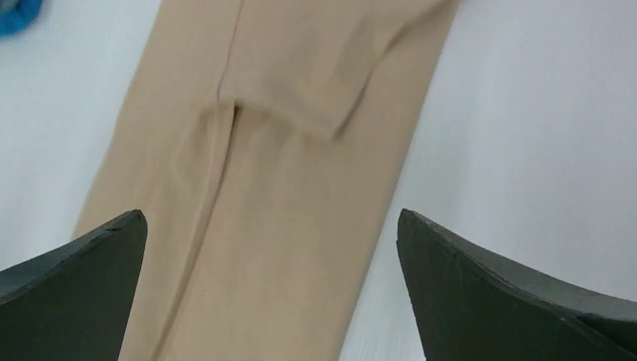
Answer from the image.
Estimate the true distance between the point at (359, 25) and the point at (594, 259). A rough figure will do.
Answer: 9 in
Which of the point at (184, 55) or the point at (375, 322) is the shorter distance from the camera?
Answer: the point at (375, 322)
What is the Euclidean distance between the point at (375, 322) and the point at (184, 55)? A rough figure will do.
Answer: 11 in
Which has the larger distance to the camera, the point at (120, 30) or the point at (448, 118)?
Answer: the point at (120, 30)
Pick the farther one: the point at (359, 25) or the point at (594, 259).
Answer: the point at (359, 25)
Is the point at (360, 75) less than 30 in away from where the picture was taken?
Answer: yes
